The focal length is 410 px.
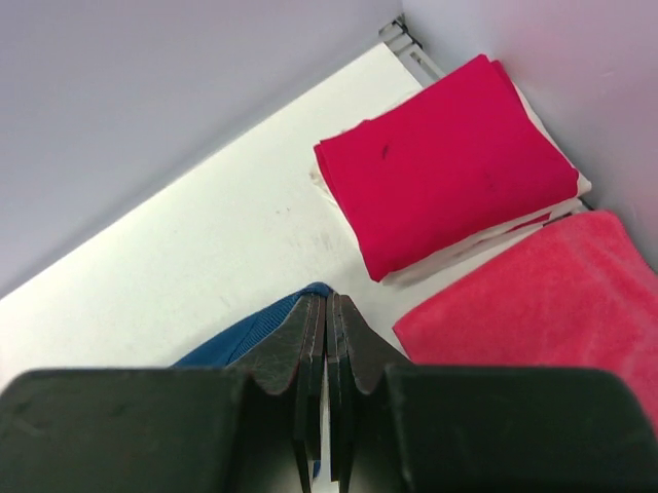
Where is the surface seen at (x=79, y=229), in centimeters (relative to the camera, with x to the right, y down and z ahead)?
(-42.5, -2.7, 69.0)

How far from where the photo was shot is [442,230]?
0.432 m

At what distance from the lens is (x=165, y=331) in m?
0.585

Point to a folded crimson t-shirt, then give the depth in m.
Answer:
(442, 165), 0.463 m

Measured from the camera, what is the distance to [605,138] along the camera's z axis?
0.402 meters

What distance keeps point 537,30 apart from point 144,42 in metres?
0.452

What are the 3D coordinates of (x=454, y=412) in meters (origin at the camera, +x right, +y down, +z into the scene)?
(0.010, 0.013, 0.031)

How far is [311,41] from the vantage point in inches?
24.24

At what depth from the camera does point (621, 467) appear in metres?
0.028

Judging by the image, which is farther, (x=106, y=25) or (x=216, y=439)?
(x=106, y=25)

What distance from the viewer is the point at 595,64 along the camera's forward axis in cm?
35.7

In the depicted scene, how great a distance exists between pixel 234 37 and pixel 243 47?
20mm

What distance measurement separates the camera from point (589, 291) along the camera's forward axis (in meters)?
0.430

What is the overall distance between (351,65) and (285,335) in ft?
2.068

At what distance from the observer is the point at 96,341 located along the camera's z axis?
0.618 meters

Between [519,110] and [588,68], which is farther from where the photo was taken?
[519,110]

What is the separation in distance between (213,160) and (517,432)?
687 mm
